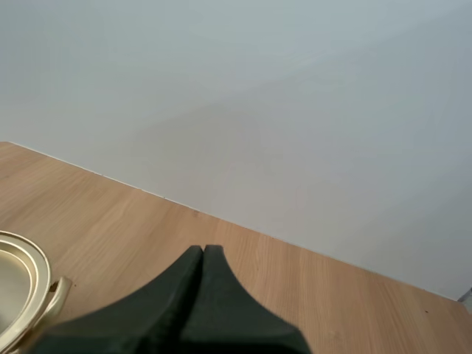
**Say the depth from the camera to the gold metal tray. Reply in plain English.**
Estimated at 27.2 cm.

